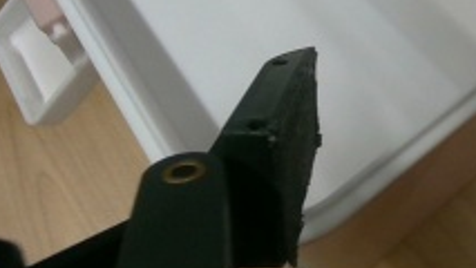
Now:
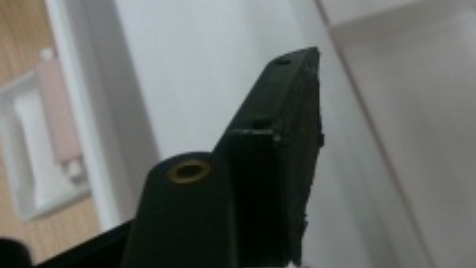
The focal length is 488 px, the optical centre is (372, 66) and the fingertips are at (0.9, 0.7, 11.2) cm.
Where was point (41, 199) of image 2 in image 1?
[46, 99]
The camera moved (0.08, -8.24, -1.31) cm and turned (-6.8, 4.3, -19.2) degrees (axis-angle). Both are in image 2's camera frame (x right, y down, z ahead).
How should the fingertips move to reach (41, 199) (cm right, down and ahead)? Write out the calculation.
In image 1: (46, 99)
Lens distortion: small
Corrected for the turn = (46, 99) rotated by (6.8, -4.3, 19.2) degrees = (4, -81)
Parallax in y = -81 − 199 = -280 px
Pixels from centre = -81 − 66 = -147 px
Depth = (focal length × move down − pixels from centre × move ahead) / parallax = (488 × (-8.24) − (-147) × (-1.31)) / (-280) = (-4021.12 − 192.57) / (-280) = -4213.69 / (-280) = 15.0 cm
Right of the camera ≈ -10.3 cm
Down from the camera ≈ 4.2 cm
Offset = (right, down, depth) − fingertips = (-10.3, 4.2, 15.0) − (0.9, 0.7, 11.2) = (-11.2, 3.5, 3.8) cm
Between the fingers? no
